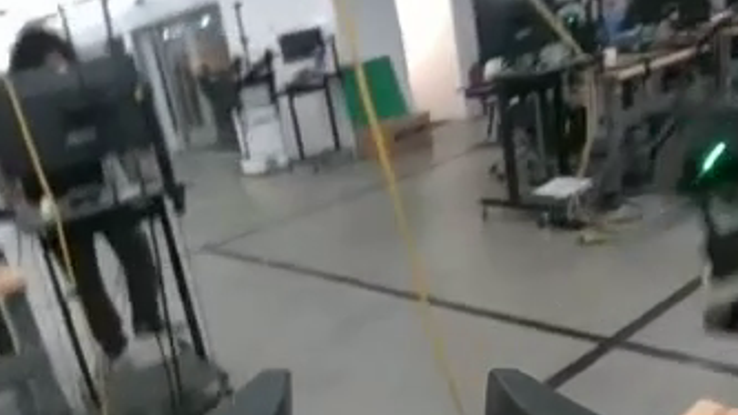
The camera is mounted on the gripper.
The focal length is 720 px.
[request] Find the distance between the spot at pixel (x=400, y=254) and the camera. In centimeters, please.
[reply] 444.3 cm.
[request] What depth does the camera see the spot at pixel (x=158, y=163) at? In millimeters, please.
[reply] 2743 mm.
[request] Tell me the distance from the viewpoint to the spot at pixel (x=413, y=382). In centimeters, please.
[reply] 289.3 cm.
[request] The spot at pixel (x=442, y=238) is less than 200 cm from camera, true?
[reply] No.
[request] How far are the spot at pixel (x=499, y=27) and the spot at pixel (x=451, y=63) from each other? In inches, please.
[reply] 70.1 in.
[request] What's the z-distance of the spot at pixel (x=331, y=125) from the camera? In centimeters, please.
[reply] 659.6 cm.
